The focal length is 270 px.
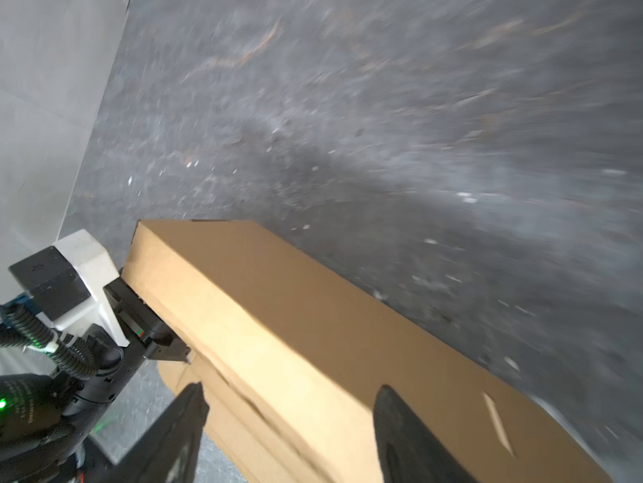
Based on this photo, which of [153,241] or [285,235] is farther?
[285,235]

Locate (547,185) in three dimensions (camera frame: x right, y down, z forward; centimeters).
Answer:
(20.5, -4.8, 27.6)

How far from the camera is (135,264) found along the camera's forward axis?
0.189 m

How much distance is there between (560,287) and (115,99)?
2.243 ft

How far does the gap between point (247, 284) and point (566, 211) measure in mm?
287

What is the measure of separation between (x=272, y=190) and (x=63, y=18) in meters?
0.530

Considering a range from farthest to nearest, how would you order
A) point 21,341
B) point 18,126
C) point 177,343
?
point 18,126 → point 177,343 → point 21,341

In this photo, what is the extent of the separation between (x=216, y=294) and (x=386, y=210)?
0.210m

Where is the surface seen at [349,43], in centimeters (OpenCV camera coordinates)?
(3.2, -22.9, 34.1)

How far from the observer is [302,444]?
0.460 ft

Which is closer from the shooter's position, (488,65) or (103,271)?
(103,271)

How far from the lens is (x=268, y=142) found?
359mm

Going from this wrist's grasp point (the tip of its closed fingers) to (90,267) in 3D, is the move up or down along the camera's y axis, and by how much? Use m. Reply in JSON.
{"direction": "up", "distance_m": 0.035}

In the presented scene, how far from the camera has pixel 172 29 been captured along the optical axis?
1.415 ft

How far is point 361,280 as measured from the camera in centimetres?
31.0

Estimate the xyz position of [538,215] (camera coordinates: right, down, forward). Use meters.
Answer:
(0.197, -0.022, 0.275)

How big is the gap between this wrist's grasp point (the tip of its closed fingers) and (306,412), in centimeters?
5.9

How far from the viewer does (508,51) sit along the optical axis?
0.967ft

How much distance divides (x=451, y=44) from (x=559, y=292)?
25.3 cm

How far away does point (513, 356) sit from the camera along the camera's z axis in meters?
0.269

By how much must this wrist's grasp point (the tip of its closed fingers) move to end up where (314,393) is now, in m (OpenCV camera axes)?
(0.008, 0.024, 0.049)

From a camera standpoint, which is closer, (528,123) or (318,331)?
(318,331)

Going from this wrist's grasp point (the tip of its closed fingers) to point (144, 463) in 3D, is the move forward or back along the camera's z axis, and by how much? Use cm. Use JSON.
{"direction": "back", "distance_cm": 3.7}

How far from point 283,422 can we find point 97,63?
2.384 feet

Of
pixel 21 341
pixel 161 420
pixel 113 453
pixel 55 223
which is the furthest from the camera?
pixel 55 223

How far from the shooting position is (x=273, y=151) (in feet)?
1.166

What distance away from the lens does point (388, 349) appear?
0.672ft
